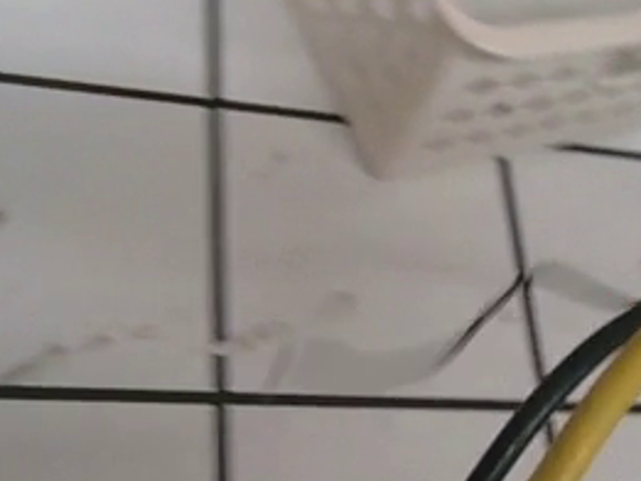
Input: Need the farther of the spot at (65, 33) and the spot at (136, 477) from the camera.
Output: The spot at (65, 33).
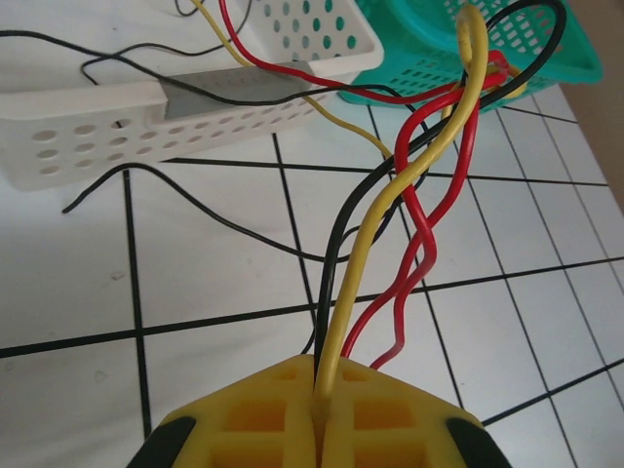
Input: Need the farther of the white basket at (97, 128) and the spot at (533, 113) from the camera.
Output: The spot at (533, 113).
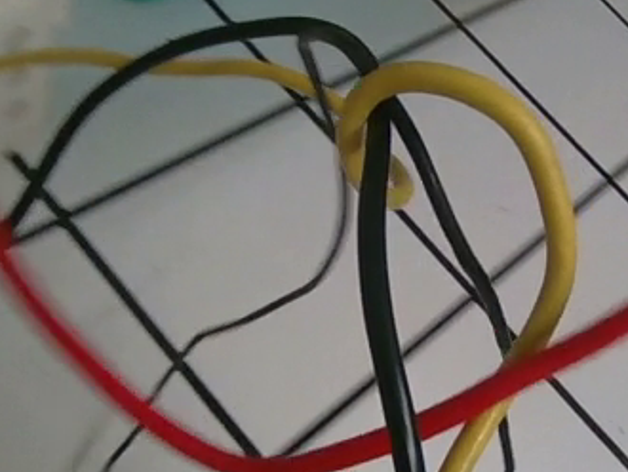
Input: Need the farther of the spot at (96, 404) and the spot at (438, 250) from the camera.
Output: The spot at (438, 250).
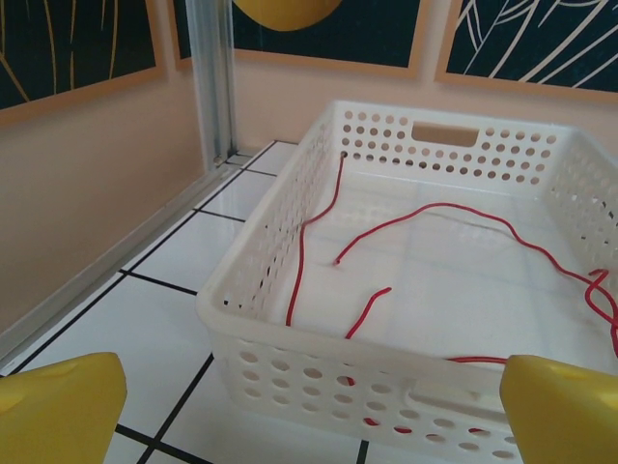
Input: Need the farther of the spot at (193, 135) and the spot at (158, 365) from the camera.
Output: The spot at (193, 135).
